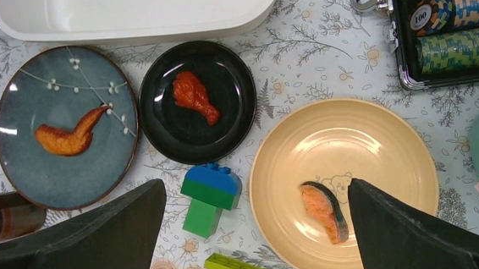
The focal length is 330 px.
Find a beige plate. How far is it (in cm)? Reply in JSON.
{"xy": [331, 142], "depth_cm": 38.3}
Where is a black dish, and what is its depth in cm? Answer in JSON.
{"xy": [177, 131], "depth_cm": 41.6}
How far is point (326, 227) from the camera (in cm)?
37.4
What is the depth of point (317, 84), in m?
0.393
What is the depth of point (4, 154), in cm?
44.0
